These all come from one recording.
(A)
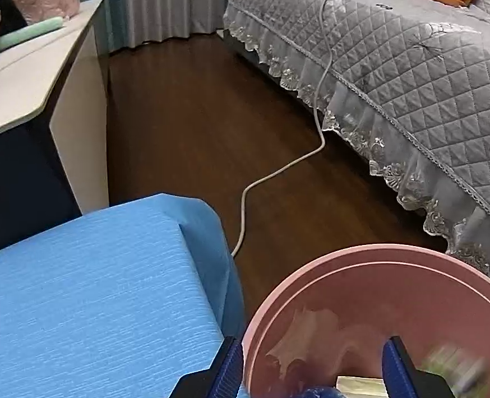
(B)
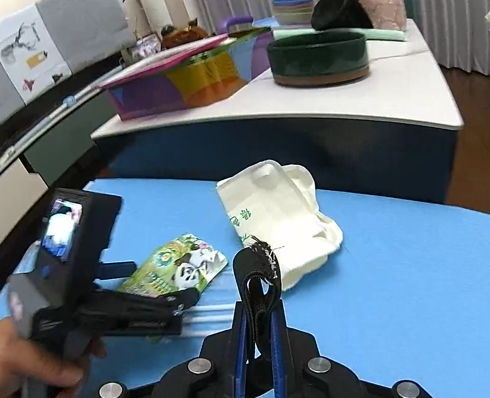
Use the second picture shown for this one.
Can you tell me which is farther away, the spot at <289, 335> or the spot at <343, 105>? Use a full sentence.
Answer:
Between the spot at <289, 335> and the spot at <343, 105>, the greater distance from the camera belongs to the spot at <343, 105>.
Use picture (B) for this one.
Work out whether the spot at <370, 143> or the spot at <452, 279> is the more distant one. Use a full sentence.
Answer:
When the spot at <370, 143> and the spot at <452, 279> are compared by camera distance, the farther is the spot at <370, 143>.
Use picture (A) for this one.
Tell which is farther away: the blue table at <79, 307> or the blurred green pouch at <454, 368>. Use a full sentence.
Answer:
Seen from the camera, of the blue table at <79, 307> and the blurred green pouch at <454, 368> the further one is the blurred green pouch.
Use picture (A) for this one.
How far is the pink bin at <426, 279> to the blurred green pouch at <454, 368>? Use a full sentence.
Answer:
A string stretched from the pink bin at <426, 279> to the blurred green pouch at <454, 368> would measure 10.8 cm.
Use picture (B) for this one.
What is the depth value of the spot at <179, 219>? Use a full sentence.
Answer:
The estimated depth of the spot at <179, 219> from the camera is 37.7 cm.
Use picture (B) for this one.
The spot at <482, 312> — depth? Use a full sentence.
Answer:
From the look of it, the spot at <482, 312> is 16.9 cm from the camera.
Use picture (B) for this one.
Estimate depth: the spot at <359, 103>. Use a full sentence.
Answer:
From the lens, the spot at <359, 103> is about 28.3 cm away.
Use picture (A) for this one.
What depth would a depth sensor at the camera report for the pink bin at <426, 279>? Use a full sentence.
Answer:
The camera depth at the pink bin at <426, 279> is 26.9 cm.
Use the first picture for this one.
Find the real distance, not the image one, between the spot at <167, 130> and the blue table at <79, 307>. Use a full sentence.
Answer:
The distance of the spot at <167, 130> from the blue table at <79, 307> is about 88.9 cm.
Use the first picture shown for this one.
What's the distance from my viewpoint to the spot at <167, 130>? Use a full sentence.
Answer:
From the lens, the spot at <167, 130> is about 103.6 cm away.
